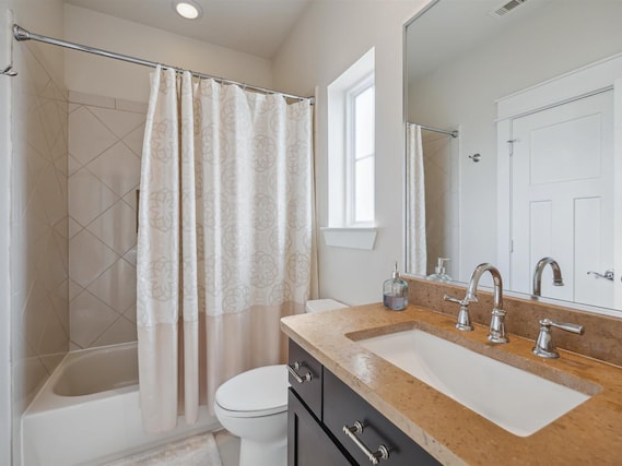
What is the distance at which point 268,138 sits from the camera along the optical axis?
1713 mm

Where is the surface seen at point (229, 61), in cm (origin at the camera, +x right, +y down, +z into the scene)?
(-68, -142, 233)

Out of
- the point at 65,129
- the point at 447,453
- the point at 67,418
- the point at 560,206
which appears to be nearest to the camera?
the point at 447,453

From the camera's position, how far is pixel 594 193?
2.18ft

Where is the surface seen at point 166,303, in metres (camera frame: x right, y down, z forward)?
(-0.72, 0.36, 1.41)

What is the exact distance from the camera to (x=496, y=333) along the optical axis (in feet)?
2.40

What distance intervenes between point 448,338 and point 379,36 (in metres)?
1.28

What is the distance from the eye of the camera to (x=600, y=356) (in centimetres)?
63

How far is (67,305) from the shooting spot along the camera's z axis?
6.04ft

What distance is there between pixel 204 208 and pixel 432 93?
1174mm

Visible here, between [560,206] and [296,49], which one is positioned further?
[296,49]

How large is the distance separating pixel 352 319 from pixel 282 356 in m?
1.08

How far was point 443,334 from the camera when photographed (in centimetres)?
82

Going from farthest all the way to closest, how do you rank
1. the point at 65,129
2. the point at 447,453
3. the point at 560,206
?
1. the point at 65,129
2. the point at 560,206
3. the point at 447,453

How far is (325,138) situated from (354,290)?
93 centimetres

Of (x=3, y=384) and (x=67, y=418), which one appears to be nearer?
(x=3, y=384)

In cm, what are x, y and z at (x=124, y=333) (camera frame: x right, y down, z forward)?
(-133, 72, 200)

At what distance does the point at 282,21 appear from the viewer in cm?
198

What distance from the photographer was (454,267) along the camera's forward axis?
101cm

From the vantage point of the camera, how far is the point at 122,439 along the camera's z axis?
1404mm

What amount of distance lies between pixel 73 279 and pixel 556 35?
2.63 meters

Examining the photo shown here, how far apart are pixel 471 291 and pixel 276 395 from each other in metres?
0.94
